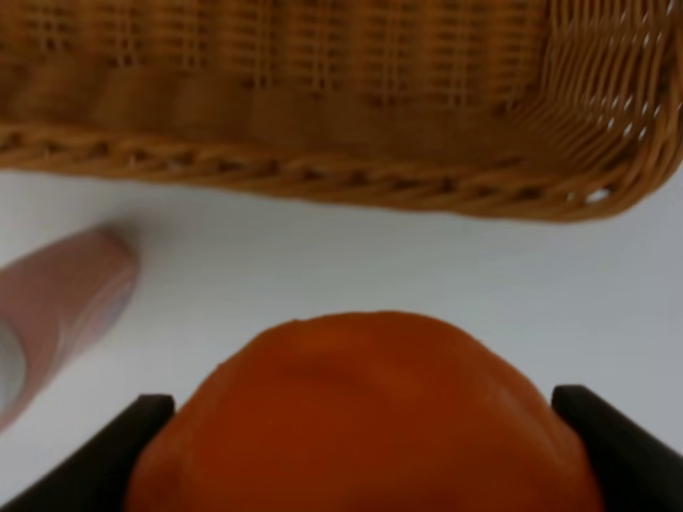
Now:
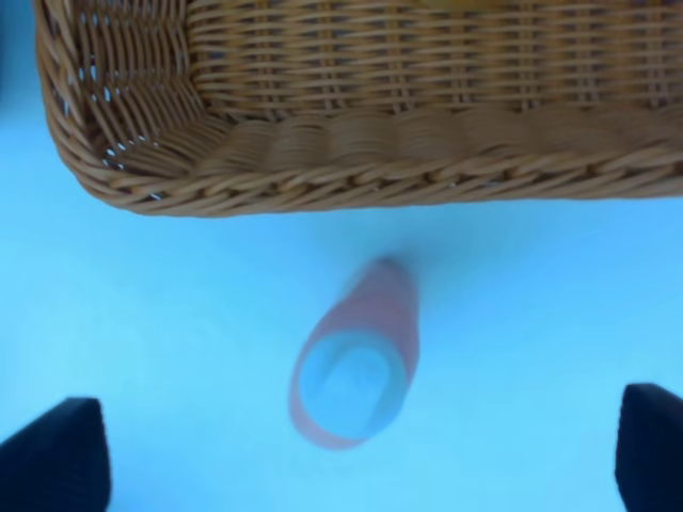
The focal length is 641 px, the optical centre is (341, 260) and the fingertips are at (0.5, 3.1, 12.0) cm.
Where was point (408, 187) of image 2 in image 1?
[81, 156]
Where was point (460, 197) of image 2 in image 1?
[144, 177]
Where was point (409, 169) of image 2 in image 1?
[80, 135]
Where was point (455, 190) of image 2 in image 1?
[135, 167]
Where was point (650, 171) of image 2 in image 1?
[330, 175]
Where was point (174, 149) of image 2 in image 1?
out of view
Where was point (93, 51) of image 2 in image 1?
out of view
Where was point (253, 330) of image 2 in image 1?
out of view
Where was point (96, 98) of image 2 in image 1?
out of view
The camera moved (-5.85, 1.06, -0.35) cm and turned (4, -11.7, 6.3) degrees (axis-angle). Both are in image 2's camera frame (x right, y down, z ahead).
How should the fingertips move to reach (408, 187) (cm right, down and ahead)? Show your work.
In image 1: (81, 156)
Lens distortion: small
Without the rotation = (81, 156) rotated by (-4, 11.7, -6.3) degrees = (218, 227)
Shift in x = 218 − 408 = -190 px
Pixels from centre = 218 − 341 = -123 px
Depth = (focal length × move right − pixels from centre × move ahead) ÷ shift = (641 × (-5.85) − (-123) × (-0.35)) ÷ (-190) = (-3749.85 − 43.05) ÷ (-190) = -3792.9 ÷ (-190) = 20.0 cm
Right of the camera = (x − centre x) × depth ÷ focal length = (408 − 341) × 20.0 ÷ 641 = 2.1 cm
Down from the camera = (y − centre y) × depth ÷ focal length = (187 − 260) × 20.0 ÷ 641 = -2.3 cm
From the fingertips = (right, down, depth) − fingertips = (2.1, -2.3, 20.0) − (0.5, 3.1, 12.0) = (1.6, -5.4, 8.0) cm
If I closed now, would that point be between the fingertips? no
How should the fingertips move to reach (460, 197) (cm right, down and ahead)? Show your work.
In image 1: (144, 177)
Lens distortion: small
Without the rotation = (144, 177) rotated by (-4, 11.7, -6.3) degrees = (276, 239)
Shift in x = 276 − 460 = -184 px
Pixels from centre = 276 − 341 = -65 px
Depth = (focal length × move right − pixels from centre × move ahead) ÷ shift = (641 × (-5.85) − (-65) × (-0.35)) ÷ (-184) = (-3749.85 − 22.75) ÷ (-184) = -3772.6 ÷ (-184) = 20.5 cm
Right of the camera = (x − centre x) × depth ÷ focal length = (460 − 341) × 20.5 ÷ 641 = 3.8 cm
Down from the camera = (y − centre y) × depth ÷ focal length = (197 − 260) × 20.5 ÷ 641 = -2.0 cm
From the fingertips = (right, down, depth) − fingertips = (3.8, -2.0, 20.5) − (0.5, 3.1, 12.0) = (3.3, -5.1, 8.5) cm
If I closed now, would that point be between the fingertips? no
